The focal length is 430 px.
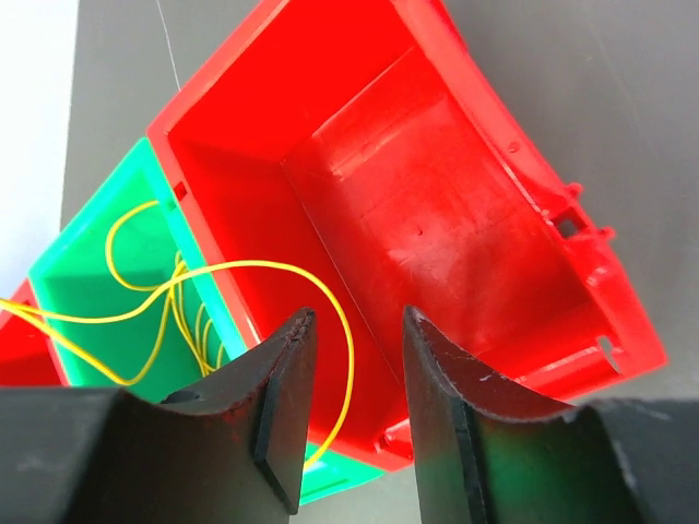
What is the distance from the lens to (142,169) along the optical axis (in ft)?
0.61

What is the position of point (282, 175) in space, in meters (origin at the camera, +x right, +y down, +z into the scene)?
(-0.041, -0.049, 0.239)

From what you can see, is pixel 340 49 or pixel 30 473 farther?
pixel 340 49

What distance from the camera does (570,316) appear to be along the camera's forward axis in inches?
6.96

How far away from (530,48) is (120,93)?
0.28 meters

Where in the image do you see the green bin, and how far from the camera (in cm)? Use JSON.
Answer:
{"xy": [87, 284], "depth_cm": 23.3}

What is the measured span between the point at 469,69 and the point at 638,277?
4.45 inches

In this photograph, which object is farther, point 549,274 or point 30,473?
point 549,274

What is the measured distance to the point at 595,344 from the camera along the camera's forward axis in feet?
0.46

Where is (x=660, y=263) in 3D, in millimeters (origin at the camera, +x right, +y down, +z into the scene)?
(120, 0, 166)

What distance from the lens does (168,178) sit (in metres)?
0.18

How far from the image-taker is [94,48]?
32.2cm

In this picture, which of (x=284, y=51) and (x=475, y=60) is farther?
(x=475, y=60)

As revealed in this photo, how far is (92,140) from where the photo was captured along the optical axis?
13.02 inches

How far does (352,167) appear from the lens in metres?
0.23

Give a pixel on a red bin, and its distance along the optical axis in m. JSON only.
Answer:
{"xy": [437, 197], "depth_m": 0.205}

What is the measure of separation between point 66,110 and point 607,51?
38.4 centimetres

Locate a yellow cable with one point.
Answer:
(251,264)

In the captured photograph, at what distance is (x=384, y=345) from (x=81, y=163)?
0.29m

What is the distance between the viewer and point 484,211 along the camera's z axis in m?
0.20
